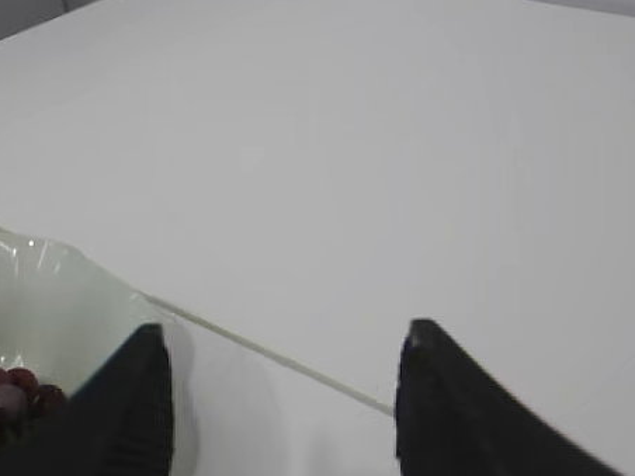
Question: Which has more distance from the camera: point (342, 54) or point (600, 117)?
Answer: Point (342, 54).

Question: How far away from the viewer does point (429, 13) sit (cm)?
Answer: 74.9 cm.

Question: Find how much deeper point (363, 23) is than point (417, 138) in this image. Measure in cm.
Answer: 20.3 cm.

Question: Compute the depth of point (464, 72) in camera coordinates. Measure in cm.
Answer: 62.7 cm.

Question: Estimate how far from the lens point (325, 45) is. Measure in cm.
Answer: 68.6 cm.

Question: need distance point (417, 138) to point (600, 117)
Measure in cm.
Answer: 14.8 cm.

